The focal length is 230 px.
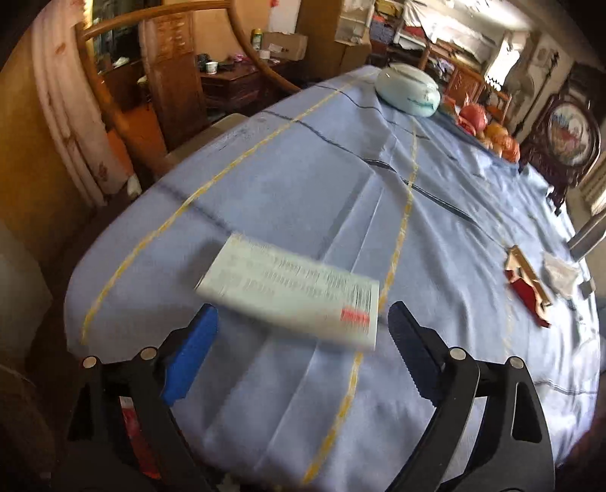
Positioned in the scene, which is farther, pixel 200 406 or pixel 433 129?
pixel 433 129

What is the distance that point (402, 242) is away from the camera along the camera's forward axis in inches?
7.25

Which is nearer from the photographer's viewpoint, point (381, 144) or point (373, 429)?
point (373, 429)

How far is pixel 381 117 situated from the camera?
0.319 meters

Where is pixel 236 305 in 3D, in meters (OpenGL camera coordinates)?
(-0.035, -0.033, -0.116)

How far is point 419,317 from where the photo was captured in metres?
0.149

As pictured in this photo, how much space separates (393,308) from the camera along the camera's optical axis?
0.104 meters

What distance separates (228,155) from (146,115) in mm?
2749

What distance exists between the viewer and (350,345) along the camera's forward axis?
4.73 inches

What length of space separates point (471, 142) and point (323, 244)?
0.465 m

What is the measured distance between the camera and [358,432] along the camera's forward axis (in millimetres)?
91

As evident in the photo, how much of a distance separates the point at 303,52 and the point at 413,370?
2402 millimetres

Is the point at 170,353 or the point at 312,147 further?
the point at 312,147

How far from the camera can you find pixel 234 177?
0.179 meters

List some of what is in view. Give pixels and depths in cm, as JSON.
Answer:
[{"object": "blue tablecloth", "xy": [303, 182], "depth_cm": 19.7}, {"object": "white box", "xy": [292, 291], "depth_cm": 12.4}]

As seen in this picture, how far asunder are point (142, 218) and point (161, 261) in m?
0.041

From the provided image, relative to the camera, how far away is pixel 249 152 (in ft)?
0.657

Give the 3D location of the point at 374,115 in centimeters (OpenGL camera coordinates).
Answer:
(11.2, 20.1, -31.8)
